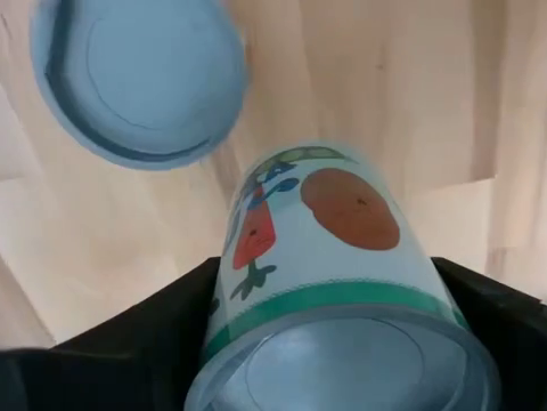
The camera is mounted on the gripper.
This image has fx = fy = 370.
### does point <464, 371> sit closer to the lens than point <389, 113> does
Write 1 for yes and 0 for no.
1

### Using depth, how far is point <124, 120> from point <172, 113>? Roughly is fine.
16 mm

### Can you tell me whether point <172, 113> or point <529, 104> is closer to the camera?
point <172, 113>

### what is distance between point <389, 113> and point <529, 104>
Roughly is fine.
71 mm

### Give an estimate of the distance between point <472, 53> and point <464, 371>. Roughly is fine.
149 mm

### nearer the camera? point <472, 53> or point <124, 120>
point <124, 120>

